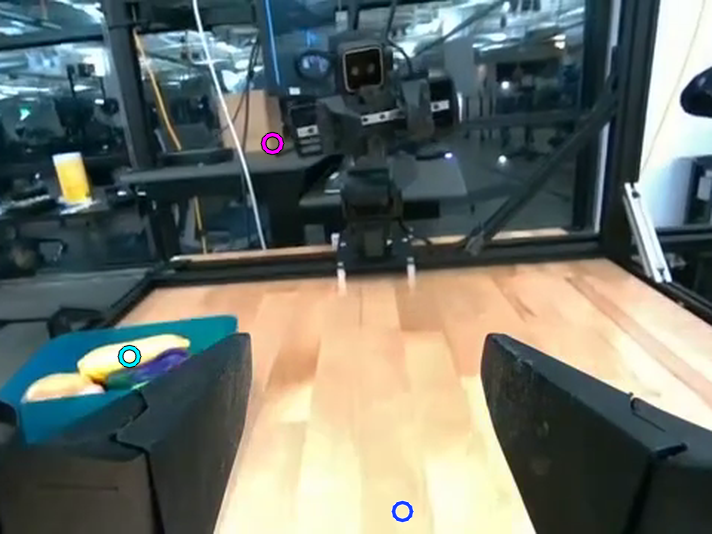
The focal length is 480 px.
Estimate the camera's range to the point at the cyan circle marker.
Roughly 426 millimeters from the viewpoint.
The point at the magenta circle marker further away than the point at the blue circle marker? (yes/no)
Yes.
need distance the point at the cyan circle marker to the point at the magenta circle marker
Roughly 923 millimeters.
